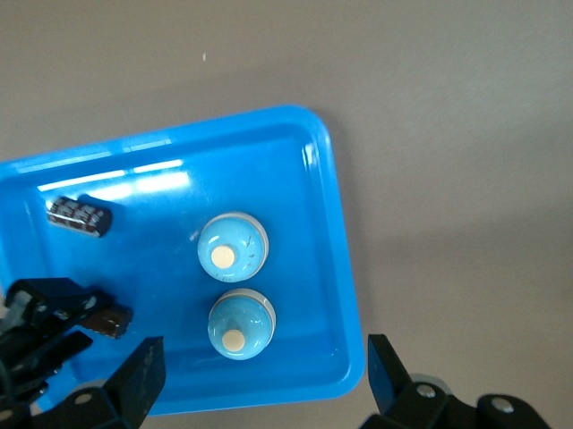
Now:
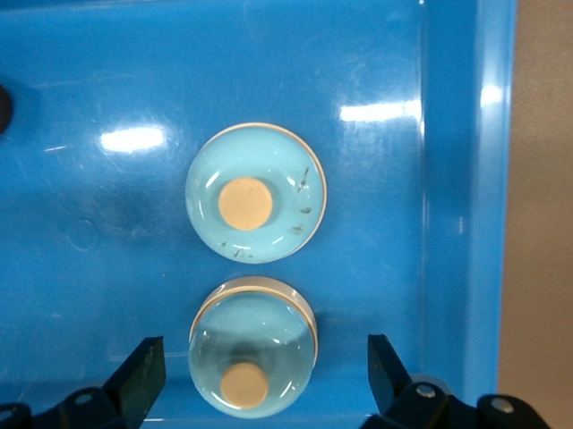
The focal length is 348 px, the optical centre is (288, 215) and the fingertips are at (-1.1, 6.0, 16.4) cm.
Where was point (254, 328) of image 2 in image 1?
[236, 313]
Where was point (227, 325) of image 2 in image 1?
[224, 312]
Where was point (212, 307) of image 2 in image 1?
[217, 305]
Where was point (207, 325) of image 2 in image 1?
[214, 313]
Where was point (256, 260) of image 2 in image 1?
[233, 280]
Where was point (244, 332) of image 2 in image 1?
[231, 315]
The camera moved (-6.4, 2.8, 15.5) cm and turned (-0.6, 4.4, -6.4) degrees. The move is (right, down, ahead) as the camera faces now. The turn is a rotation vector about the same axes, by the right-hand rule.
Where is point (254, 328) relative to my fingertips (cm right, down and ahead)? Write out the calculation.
Same point in image 1: (236, 313)
Lens distortion: small
With the camera's turn undone = (236, 313) rotated by (0.6, -4.4, 6.4) degrees = (198, 303)
Parallax in x = 198 - 254 = -56 px
Pixels from centre = 198 - 288 = -90 px
Depth = (focal length · move right - pixels from centre · move ahead) / parallax = (348 · (-6.4) - (-90) · 15.5) / (-56) = (-2227.2 - (-1395)) / (-56) = -832.2 / (-56) = 14.9 cm
Right of the camera = (x - centre x) · depth / focal length = (254 - 288) · 14.9 / 348 = -1.5 cm
Down from the camera = (y - centre y) · depth / focal length = (328 - 215) · 14.9 / 348 = 4.8 cm
Offset = (right, down, depth) - fingertips = (-1.5, 4.8, 14.9) - (-1.1, 6.0, 16.4) = (-0.4, -1.2, -1.5) cm
Between the fingers? maybe
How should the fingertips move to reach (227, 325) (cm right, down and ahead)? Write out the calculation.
Same point in image 1: (224, 312)
Lens distortion: small
With the camera's turn undone = (224, 312) rotated by (0.6, -4.4, 6.4) degrees = (186, 300)
Parallax in x = 186 - 227 = -41 px
Pixels from centre = 186 - 288 = -102 px
Depth = (focal length · move right - pixels from centre · move ahead) / parallax = (348 · (-6.4) - (-102) · 15.5) / (-41) = (-2227.2 - (-1581)) / (-41) = -646.2 / (-41) = 15.8 cm
Right of the camera = (x - centre x) · depth / focal length = (227 - 288) · 15.8 / 348 = -2.8 cm
Down from the camera = (y - centre y) · depth / focal length = (325 - 215) · 15.8 / 348 = 5.0 cm
Offset = (right, down, depth) - fingertips = (-2.8, 5.0, 15.8) - (-1.1, 6.0, 16.4) = (-1.7, -1.0, -0.6) cm
Between the fingers? yes
